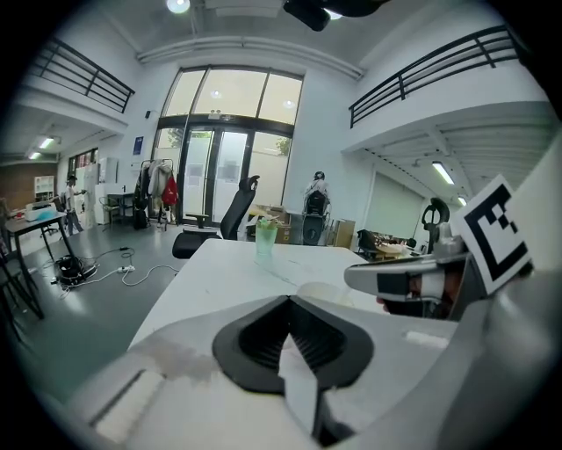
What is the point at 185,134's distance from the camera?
2.185 metres

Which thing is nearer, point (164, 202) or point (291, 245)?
point (291, 245)

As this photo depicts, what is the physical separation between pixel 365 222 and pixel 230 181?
3.443 metres

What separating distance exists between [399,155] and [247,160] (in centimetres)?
333.6

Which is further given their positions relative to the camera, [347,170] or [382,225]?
[382,225]

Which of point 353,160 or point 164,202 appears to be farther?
point 353,160

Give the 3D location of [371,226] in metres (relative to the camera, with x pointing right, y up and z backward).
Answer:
(2.370, 0.032, -3.235)

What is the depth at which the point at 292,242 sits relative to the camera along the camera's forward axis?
2.446 m

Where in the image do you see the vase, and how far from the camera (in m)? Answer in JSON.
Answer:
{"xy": [266, 238], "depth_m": 0.468}

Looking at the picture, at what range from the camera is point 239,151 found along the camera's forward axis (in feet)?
8.214

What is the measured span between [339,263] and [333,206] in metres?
2.560

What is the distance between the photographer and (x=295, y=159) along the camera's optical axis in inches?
98.10

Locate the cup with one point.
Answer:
(323, 290)

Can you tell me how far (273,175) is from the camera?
2.757m

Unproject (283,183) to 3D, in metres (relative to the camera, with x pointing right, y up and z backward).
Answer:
(-0.014, 0.974, -2.831)

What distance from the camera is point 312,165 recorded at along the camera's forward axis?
255.6 cm

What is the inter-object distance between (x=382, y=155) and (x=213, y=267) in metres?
3.818

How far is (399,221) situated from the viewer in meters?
3.384

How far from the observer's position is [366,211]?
9.882ft
